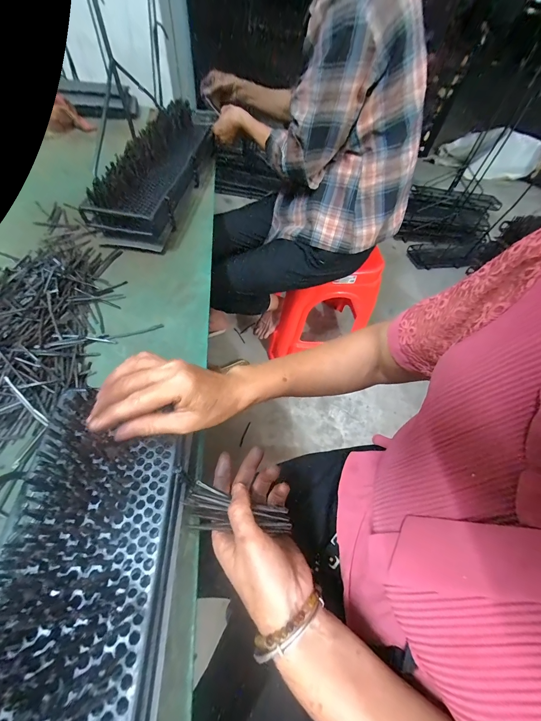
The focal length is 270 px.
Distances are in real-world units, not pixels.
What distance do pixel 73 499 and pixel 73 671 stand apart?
0.400 feet

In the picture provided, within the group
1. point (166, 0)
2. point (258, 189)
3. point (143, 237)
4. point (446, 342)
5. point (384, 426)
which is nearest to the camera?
point (446, 342)

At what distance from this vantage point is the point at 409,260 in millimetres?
1762

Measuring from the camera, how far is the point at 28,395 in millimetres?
395

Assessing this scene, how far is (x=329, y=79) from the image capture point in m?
0.49

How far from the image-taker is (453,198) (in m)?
2.04

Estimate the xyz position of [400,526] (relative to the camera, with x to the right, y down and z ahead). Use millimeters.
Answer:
(109, 140, 230)

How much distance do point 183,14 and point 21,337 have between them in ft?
6.14

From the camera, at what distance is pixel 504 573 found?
0.545 feet

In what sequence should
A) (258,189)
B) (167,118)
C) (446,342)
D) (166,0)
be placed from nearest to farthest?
1. (446,342)
2. (167,118)
3. (166,0)
4. (258,189)

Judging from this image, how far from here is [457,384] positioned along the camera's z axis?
0.694 ft

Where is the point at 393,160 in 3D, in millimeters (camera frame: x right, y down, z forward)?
(270, -438, 597)

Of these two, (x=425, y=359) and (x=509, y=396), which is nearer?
(x=509, y=396)

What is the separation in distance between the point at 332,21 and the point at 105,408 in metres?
0.67

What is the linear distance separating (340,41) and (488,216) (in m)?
2.20

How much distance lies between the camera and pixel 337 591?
309 millimetres

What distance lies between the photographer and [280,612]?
20.2 cm

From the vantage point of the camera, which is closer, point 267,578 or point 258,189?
point 267,578

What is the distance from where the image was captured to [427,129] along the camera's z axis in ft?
6.38

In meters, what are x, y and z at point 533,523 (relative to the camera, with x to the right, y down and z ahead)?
(0.157, 0.097, 0.163)

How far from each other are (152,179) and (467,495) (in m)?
0.79

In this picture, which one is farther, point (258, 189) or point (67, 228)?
point (258, 189)

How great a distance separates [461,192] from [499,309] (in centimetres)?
256.3
